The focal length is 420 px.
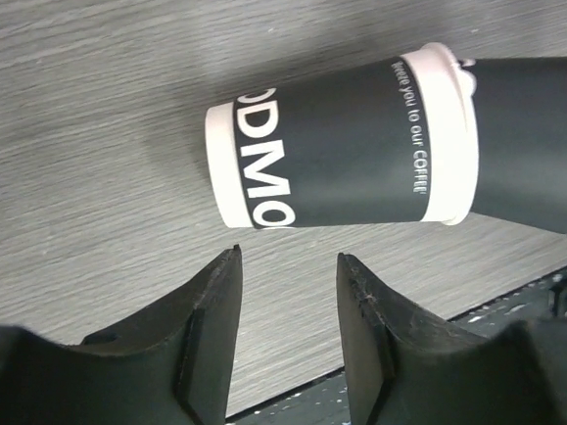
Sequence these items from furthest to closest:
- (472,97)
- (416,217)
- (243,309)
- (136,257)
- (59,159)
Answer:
(243,309) → (136,257) → (59,159) → (416,217) → (472,97)

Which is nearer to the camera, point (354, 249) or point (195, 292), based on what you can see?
point (195, 292)

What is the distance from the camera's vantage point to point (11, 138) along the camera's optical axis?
203 millimetres

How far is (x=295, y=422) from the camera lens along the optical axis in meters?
0.338

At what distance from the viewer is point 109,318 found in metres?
0.253

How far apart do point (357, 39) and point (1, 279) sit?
0.771 feet

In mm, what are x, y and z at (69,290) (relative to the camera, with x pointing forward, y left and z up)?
(238, 120, -43)

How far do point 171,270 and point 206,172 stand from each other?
0.208ft

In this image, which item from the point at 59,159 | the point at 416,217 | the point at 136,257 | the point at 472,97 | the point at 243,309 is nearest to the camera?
the point at 472,97

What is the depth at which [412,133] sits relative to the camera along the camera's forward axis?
0.169 metres

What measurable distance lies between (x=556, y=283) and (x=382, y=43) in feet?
0.977

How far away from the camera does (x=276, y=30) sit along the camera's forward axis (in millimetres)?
226

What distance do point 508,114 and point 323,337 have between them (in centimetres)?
21.1

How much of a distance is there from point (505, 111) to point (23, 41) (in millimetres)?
209

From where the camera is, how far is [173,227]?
0.246m

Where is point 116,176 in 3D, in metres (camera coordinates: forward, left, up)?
(0.225, 0.088, 0.019)

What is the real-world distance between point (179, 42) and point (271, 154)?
0.277 ft

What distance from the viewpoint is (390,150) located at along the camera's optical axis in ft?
0.563

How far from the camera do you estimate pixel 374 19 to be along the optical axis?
24.1 cm

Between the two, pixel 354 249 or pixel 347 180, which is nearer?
pixel 347 180

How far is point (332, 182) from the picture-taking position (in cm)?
17.9

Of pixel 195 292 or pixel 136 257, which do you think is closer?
pixel 195 292

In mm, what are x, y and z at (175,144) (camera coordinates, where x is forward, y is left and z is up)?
(229, 58, 37)
